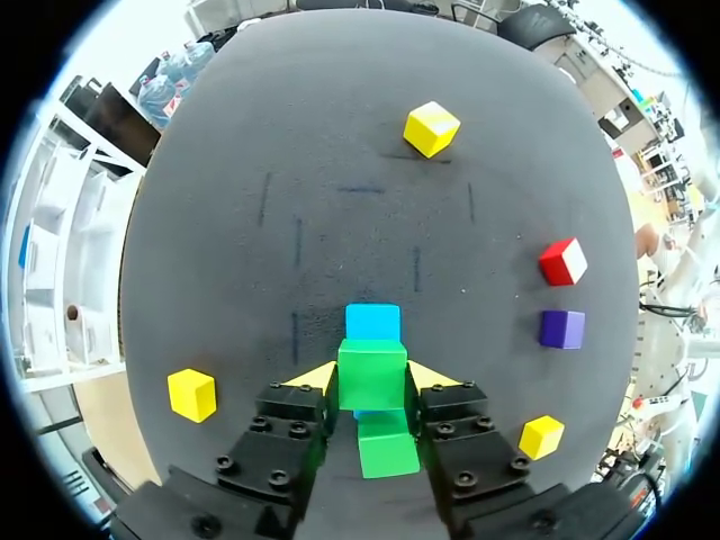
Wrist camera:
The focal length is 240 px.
**Question:** Along the viewing direction, how far away is pixel (323, 222) (centimetres)?
**Answer:** The camera is 16 cm from pixel (323, 222).

**Question:** Measure how far pixel (323, 222) and pixel (528, 425) are from each other. (in centimetres)
**Answer:** Close to 25 cm.

**Question:** Estimate depth: pixel (528, 425). (in centimetres)
**Answer:** Maybe 15 cm.

**Question:** What is the depth value of pixel (539, 407) (centimetres)?
**Answer:** The depth is 16 cm.

**Question:** what depth is pixel (326, 234) at
(in centimetres)
**Answer:** It's about 16 cm away.

